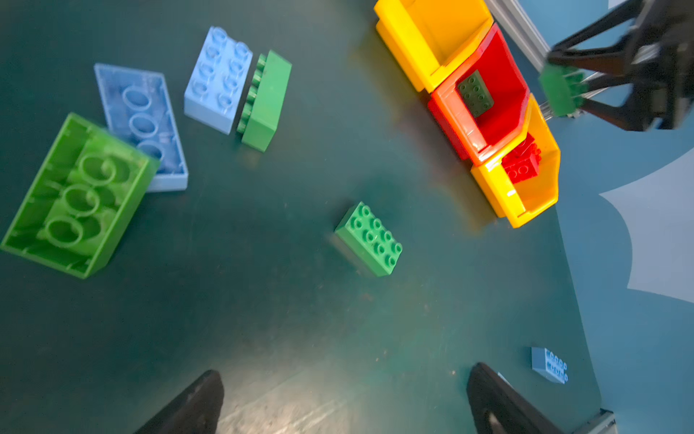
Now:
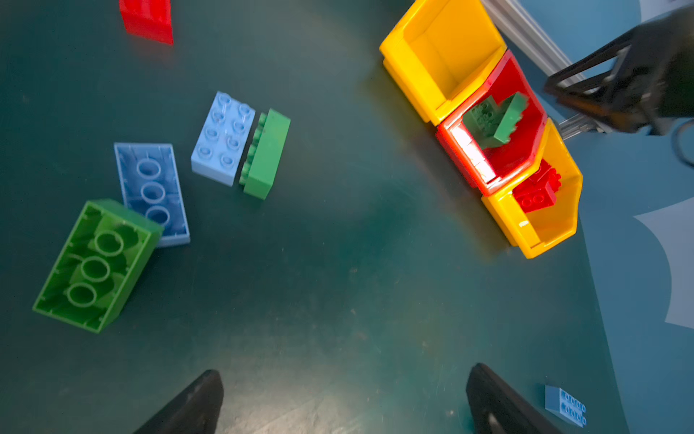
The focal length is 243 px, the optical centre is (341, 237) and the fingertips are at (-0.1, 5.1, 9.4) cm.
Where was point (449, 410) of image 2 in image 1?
[451, 370]
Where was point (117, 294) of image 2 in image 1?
[107, 235]
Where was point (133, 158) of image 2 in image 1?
[118, 85]
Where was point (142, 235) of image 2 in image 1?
[134, 167]
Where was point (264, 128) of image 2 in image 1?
[264, 69]
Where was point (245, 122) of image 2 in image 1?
[243, 63]
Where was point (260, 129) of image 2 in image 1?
[260, 70]
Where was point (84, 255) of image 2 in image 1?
[66, 184]
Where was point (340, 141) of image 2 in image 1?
[337, 101]
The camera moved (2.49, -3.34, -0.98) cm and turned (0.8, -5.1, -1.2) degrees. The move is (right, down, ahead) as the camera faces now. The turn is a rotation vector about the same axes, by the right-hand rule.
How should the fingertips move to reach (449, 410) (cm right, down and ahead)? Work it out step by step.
In image 1: (451, 370)
Lens distortion: small
Without the rotation = (451, 370) rotated by (-0.8, 5.1, 1.2) degrees = (476, 383)
Shift in x = 476 − 449 = 27 px
Pixels from centre = 476 − 341 = 135 px
Depth = (focal length × move right − pixels from centre × move ahead) / shift = (243 × 2.49 − 135 × (-0.98)) / 27 = (605.07 − (-132.3)) / 27 = 737.37 / 27 = 27.3 cm
Right of the camera ≈ 12.2 cm
Down from the camera ≈ 18.0 cm
Offset = (right, down, depth) − fingertips = (12.2, 18.0, 27.3) − (-0.1, 5.1, 9.4) = (12.3, 12.9, 17.9) cm
Between the fingers? no
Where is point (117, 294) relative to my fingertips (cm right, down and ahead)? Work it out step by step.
In image 1: (107, 235)
Lens distortion: small
Without the rotation = (107, 235) rotated by (-0.8, 5.1, 1.2) degrees = (146, 234)
Shift in y = 234 − 294 = -60 px
Pixels from centre = 234 − 237 = -3 px
Depth = (focal length × move down − pixels from centre × move ahead) / shift = (243 × (-3.34) − (-3) × (-0.98)) / (-60) = (-811.62 − 2.94) / (-60) = -814.56 / (-60) = 13.6 cm
Right of the camera ≈ -12.5 cm
Down from the camera ≈ 2.9 cm
Offset = (right, down, depth) − fingertips = (-12.5, 2.9, 13.6) − (-0.1, 5.1, 9.4) = (-12.4, -2.2, 4.2) cm
Between the fingers? no
